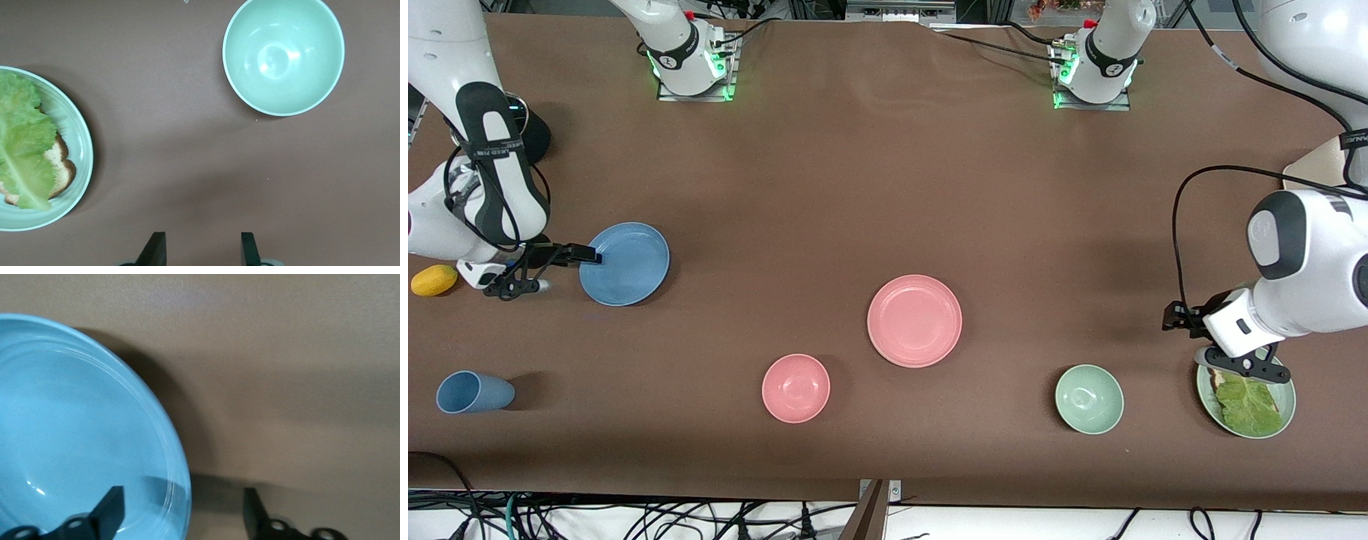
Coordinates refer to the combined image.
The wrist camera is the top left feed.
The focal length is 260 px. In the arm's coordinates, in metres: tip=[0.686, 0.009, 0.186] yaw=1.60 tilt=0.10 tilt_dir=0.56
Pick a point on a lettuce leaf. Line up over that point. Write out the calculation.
Lettuce leaf: at (24, 141)
Going straight down, the gripper lands at: (203, 168)
Error right in the image ≈ -0.207 m
Error up in the image ≈ 0.047 m
Image right, in the arm's axes = (cos(yaw), sin(yaw)) = (cos(1.60), sin(1.60)) = (-0.029, 1.000)
Image up, in the arm's axes = (-sin(yaw), cos(yaw)) = (-1.000, -0.029)
Move = error right * image right + error up * image up = -0.207 * (-0.029, 1.000) + 0.047 * (-1.000, -0.029) = (-0.041, -0.208) m
Goal = tip + move = (0.686, 0.009) + (-0.041, -0.208) = (0.645, -0.199) m
Length of the move = sqrt((-0.041)^2 + (-0.208)^2) = 0.212 m
Lined up already (within 0.02 m)? 0.212 >= 0.02, so no
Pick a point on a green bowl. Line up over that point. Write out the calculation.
Green bowl: at (283, 50)
Going straight down, the gripper lands at: (203, 168)
Error right in the image ≈ 0.103 m
Error up in the image ≈ 0.150 m
Image right, in the arm's axes = (cos(yaw), sin(yaw)) = (cos(1.60), sin(1.60)) = (-0.029, 1.000)
Image up, in the arm's axes = (-sin(yaw), cos(yaw)) = (-1.000, -0.029)
Move = error right * image right + error up * image up = 0.103 * (-0.029, 1.000) + 0.150 * (-1.000, -0.029) = (-0.153, 0.099) m
Goal = tip + move = (0.686, 0.009) + (-0.153, 0.099) = (0.533, 0.108) m
Length of the move = sqrt((-0.153)^2 + 0.099^2) = 0.182 m
Lined up already (within 0.02 m)? 0.182 >= 0.02, so no
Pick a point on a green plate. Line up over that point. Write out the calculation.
Green plate: at (71, 134)
Going straight down, the gripper lands at: (203, 168)
Error right in the image ≈ -0.167 m
Error up in the image ≈ 0.051 m
Image right, in the arm's axes = (cos(yaw), sin(yaw)) = (cos(1.60), sin(1.60)) = (-0.029, 1.000)
Image up, in the arm's axes = (-sin(yaw), cos(yaw)) = (-1.000, -0.029)
Move = error right * image right + error up * image up = -0.167 * (-0.029, 1.000) + 0.051 * (-1.000, -0.029) = (-0.046, -0.168) m
Goal = tip + move = (0.686, 0.009) + (-0.046, -0.168) = (0.640, -0.159) m
Length of the move = sqrt((-0.046)^2 + (-0.168)^2) = 0.174 m
Lined up already (within 0.02 m)? 0.174 >= 0.02, so no
